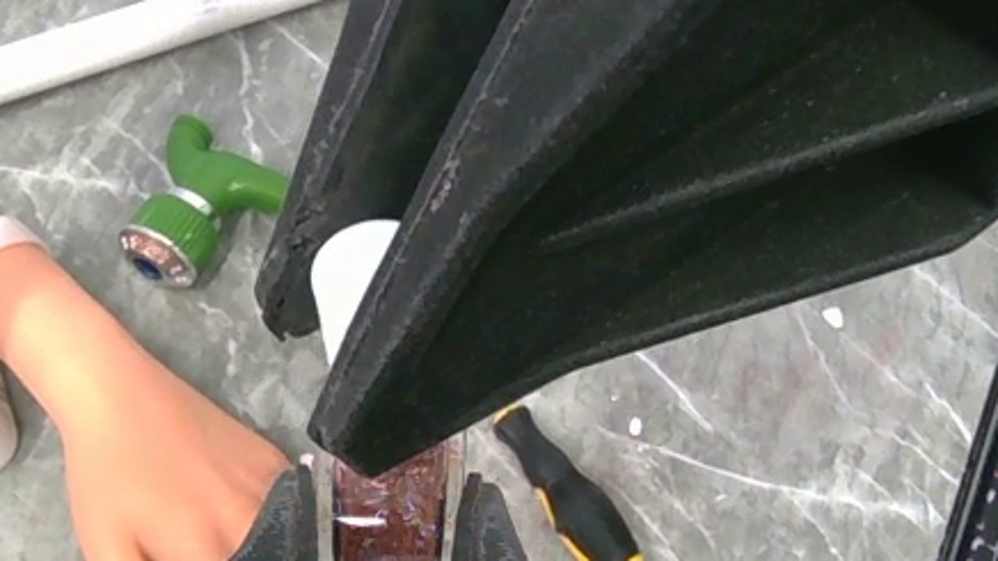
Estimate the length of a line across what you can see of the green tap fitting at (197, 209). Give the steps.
Real span ≈ 7.1 cm
Edge pixels: (151, 281), (232, 156)
Apparent span = √((232 - 151)² + (281 - 156)²) = 149 px
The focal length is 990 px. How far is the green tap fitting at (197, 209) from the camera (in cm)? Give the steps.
Distance = focal length · real span / apparent span = 990 · 7.1 / 149 = 47.2 cm
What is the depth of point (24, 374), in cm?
39.6
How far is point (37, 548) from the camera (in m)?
0.415
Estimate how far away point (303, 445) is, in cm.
43.0
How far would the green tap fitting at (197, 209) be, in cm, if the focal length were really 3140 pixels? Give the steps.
Distance = focal length · real span / apparent span = 3140 · 7.1 / 149 = 149.6 cm
